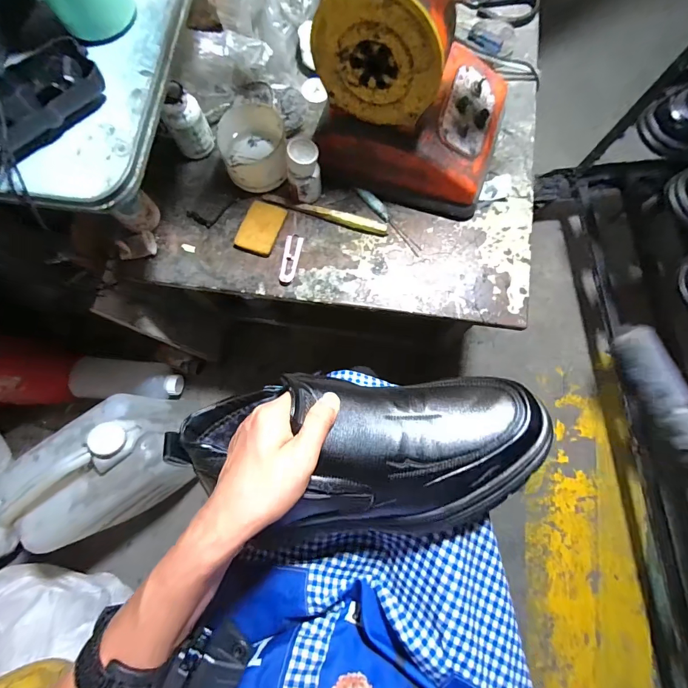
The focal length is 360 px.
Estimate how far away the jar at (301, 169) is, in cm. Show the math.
Opposite edges: (300, 135), (307, 204)
Actual span across the view ≈ 8.9 cm
Span in pixels = √((307 − 300)² + (204 − 135)²) = 69 px
Depth = focal length × actual span ÷ span in pixels = 360 × 8.9 ÷ 69 = 46.4 cm
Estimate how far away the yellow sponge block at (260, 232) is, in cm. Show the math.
Opposite edges: (271, 204), (249, 252)
Actual span across the view ≈ 7.2 cm
Span in pixels = √((271 − 249)² + (252 − 204)²) = 53 px
Depth = focal length × actual span ÷ span in pixels = 360 × 7.2 ÷ 53 = 48.9 cm
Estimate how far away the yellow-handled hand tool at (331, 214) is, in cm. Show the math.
Opposite edges: (263, 194), (387, 232)
Actual span across the view ≈ 17.8 cm
Span in pixels = √((387 − 263)² + (232 − 194)²) = 130 px
Depth = focal length × actual span ÷ span in pixels = 360 × 17.8 ÷ 130 = 49.3 cm
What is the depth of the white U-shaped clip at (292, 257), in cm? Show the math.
Opposite edges: (295, 235), (285, 286)
Actual span across the view ≈ 6.9 cm
Span in pixels = √((295 − 285)² + (286 − 235)²) = 52 px
Depth = focal length × actual span ÷ span in pixels = 360 × 6.9 ÷ 52 = 47.8 cm
